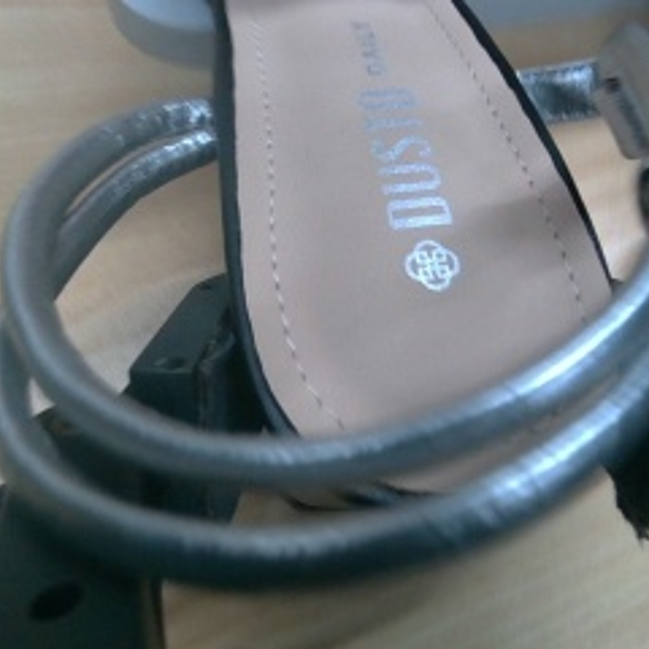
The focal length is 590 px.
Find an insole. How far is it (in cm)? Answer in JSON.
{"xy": [420, 263], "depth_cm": 7.7}
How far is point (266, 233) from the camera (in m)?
0.08
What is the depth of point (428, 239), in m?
0.08
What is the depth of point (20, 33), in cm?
14.5
